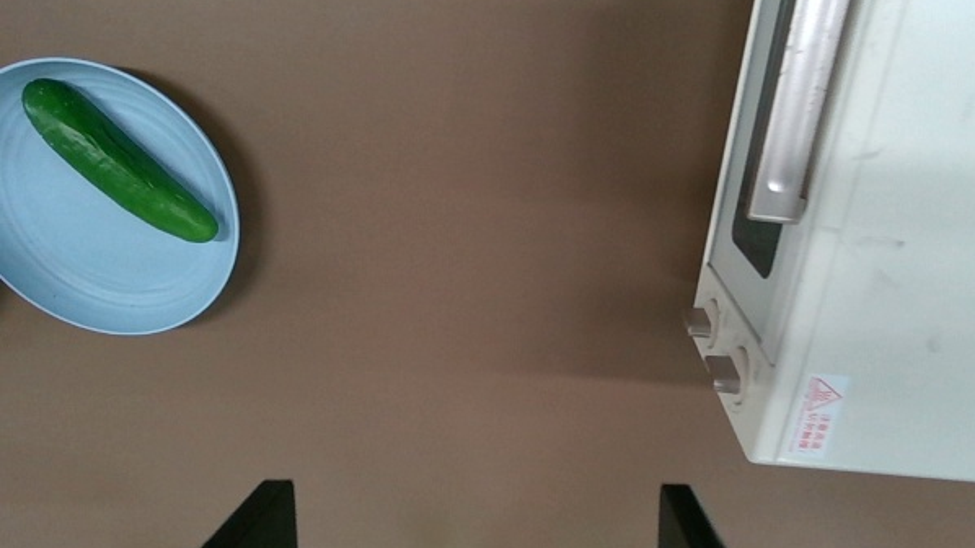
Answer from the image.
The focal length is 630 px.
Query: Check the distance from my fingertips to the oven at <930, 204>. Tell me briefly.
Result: Around 0.264 metres to the oven at <930, 204>.
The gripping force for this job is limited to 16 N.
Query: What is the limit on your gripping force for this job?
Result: The gripping force is limited to 16 N.
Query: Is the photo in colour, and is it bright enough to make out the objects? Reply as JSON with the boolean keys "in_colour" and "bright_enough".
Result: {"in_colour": true, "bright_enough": true}
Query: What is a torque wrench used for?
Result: It is used to tighten a nut or bolt to a specific torque.
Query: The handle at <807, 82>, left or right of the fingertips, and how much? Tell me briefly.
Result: 0.141 metres to the right, roughly.
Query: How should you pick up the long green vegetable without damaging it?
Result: Grip it gently across its narrow width near the middle, so that it stays balanced and isn't crushed.
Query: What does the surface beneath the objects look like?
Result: It is a plain, brownish surface with soft shadows on it.
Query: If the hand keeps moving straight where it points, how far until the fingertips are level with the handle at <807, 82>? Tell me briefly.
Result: About 0.158 metres along the axis.
